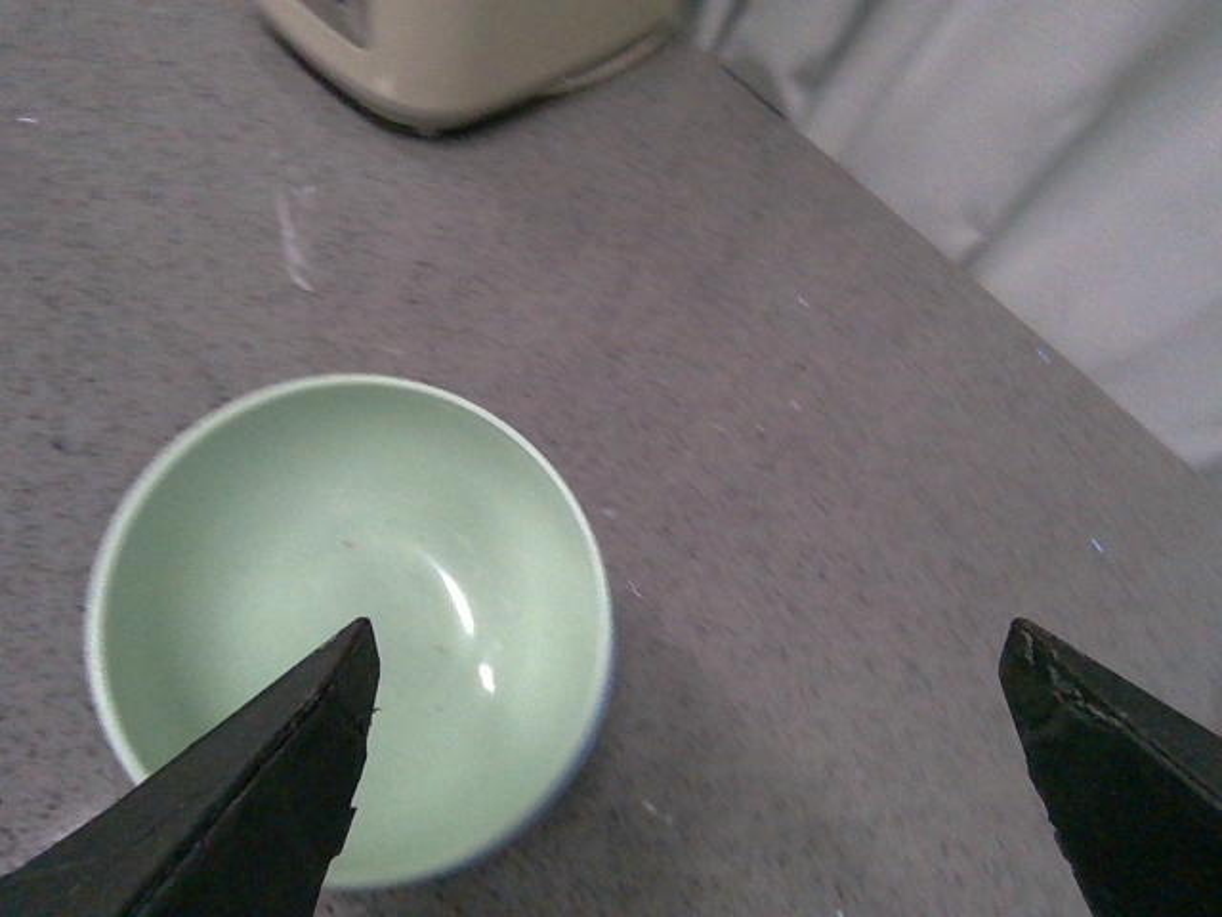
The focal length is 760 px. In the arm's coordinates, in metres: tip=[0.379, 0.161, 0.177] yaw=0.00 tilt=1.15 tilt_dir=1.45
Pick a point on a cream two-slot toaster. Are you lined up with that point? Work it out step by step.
Cream two-slot toaster: at (434, 65)
Spot straight below the gripper: (508, 817)
Error right in the image: about -0.070 m
Error up in the image: about 0.337 m
Image right, in the arm's axes = (cos(yaw), sin(yaw)) = (cos(0.00), sin(0.00)) = (1.000, 0.000)
Image up, in the arm's axes = (-sin(yaw), cos(yaw)) = (0.000, 1.000)
Move = error right * image right + error up * image up = -0.070 * (1.000, 0.000) + 0.337 * (0.000, 1.000) = (-0.070, 0.337) m
New position = tip + move = (0.379, 0.161) + (-0.070, 0.337) = (0.309, 0.498) m
Distance to move = sqrt((-0.070)^2 + 0.337^2) = 0.344 m
Lined up (within 0.02 m)? 0.344 >= 0.02, so no
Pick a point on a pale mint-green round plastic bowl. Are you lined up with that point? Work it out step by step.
Pale mint-green round plastic bowl: at (329, 501)
Spot straight below the gripper: (508, 817)
Error right in the image: about -0.068 m
Error up in the image: about 0.100 m
Image right, in the arm's axes = (cos(yaw), sin(yaw)) = (cos(0.00), sin(0.00)) = (1.000, 0.000)
Image up, in the arm's axes = (-sin(yaw), cos(yaw)) = (0.000, 1.000)
Move = error right * image right + error up * image up = -0.068 * (1.000, 0.000) + 0.100 * (0.000, 1.000) = (-0.068, 0.100) m
New position = tip + move = (0.379, 0.161) + (-0.068, 0.100) = (0.311, 0.261) m
Distance to move = sqrt((-0.068)^2 + 0.100^2) = 0.121 m
Lined up (within 0.02 m)? 0.121 >= 0.02, so no
